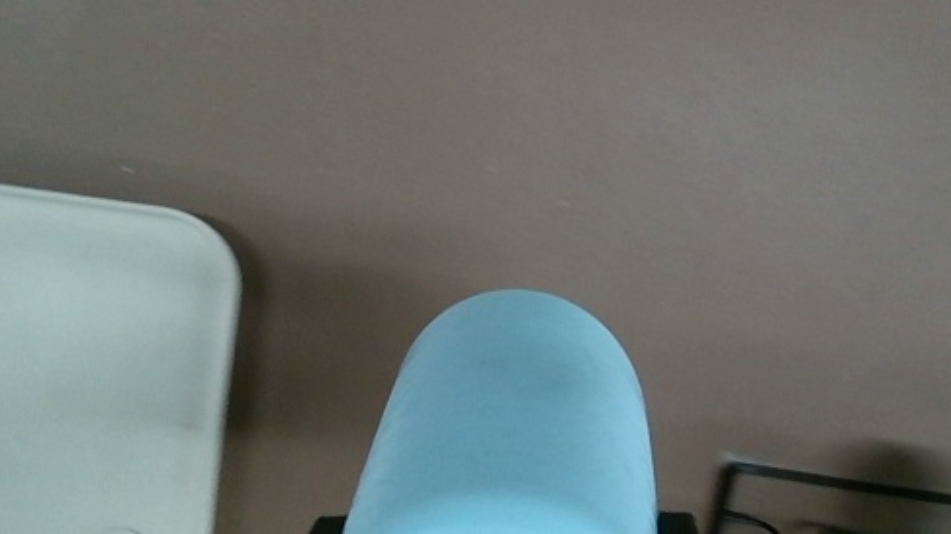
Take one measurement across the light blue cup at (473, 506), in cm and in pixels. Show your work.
Actual size ~ 5.5 cm
Opposite edges: (353, 506), (654, 506)
Apparent size = 654 - 353 = 301 px
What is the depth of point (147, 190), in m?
0.342
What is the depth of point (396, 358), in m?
0.367
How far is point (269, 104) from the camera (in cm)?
34.5
